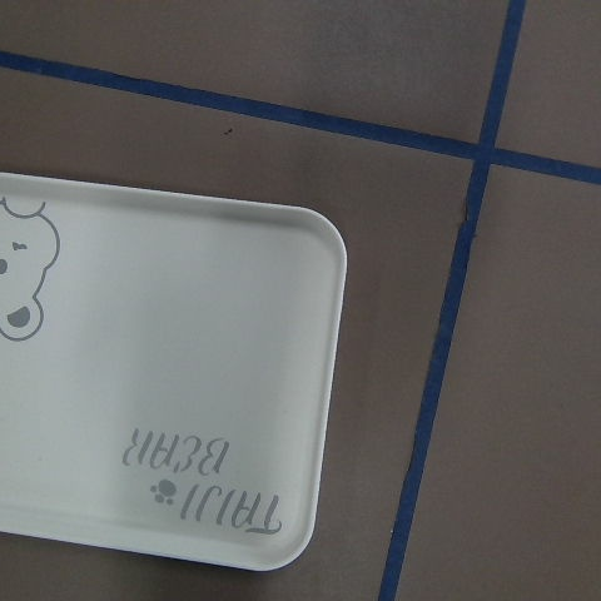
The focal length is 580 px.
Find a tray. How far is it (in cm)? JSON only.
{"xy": [107, 356], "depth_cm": 36.8}
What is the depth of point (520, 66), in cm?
36.0
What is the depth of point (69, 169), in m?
0.371
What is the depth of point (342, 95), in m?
0.364
